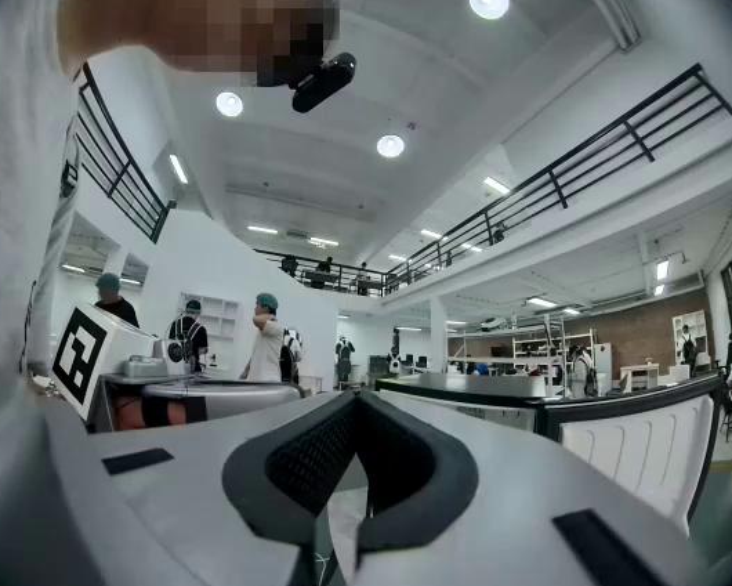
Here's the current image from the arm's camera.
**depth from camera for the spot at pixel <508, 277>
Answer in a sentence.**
The distance from the camera to the spot at pixel <508, 277> is 262.6 centimeters.

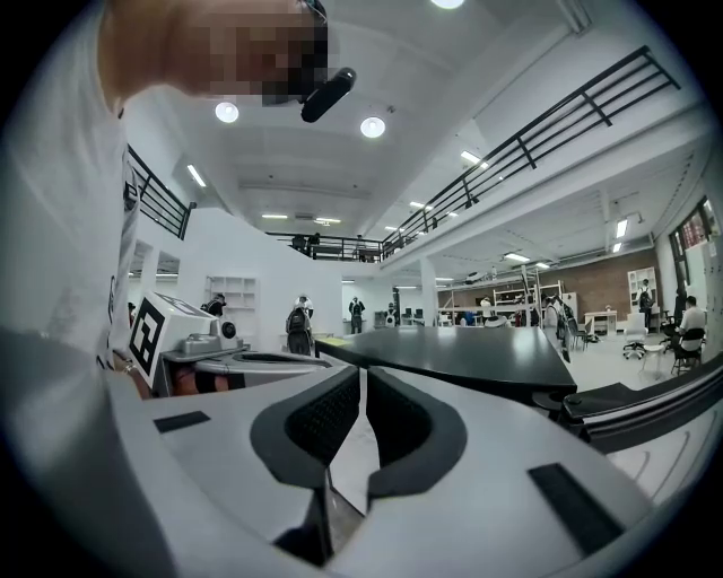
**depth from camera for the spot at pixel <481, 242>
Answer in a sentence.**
The distance from the camera to the spot at pixel <481, 242> is 247.5 centimeters.

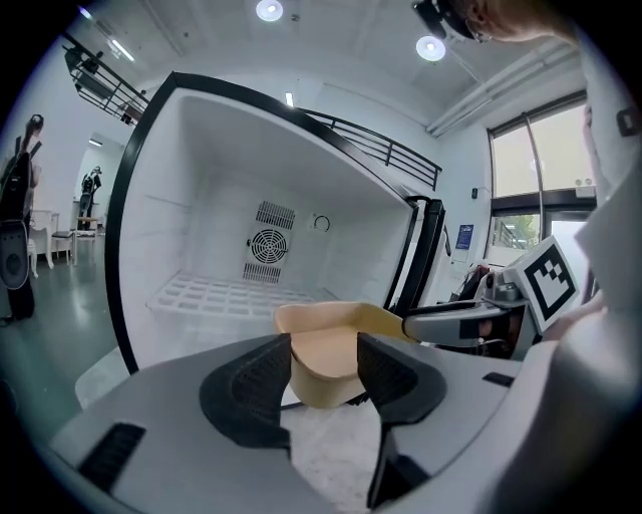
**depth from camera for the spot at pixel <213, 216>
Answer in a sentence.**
The distance from the camera to the spot at pixel <213, 216> is 27.0 centimeters.

